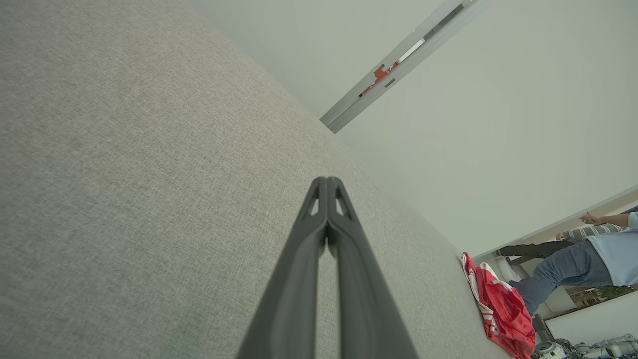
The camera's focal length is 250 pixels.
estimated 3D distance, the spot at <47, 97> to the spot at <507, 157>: 108 cm.
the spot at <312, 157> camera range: 35 cm.
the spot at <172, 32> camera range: 30 cm.
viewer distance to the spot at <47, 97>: 16 cm.
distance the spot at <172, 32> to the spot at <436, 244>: 61 cm.
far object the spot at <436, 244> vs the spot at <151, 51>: The spot at <436, 244>.
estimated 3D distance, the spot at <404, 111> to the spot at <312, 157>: 53 cm.
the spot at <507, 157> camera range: 83 cm.
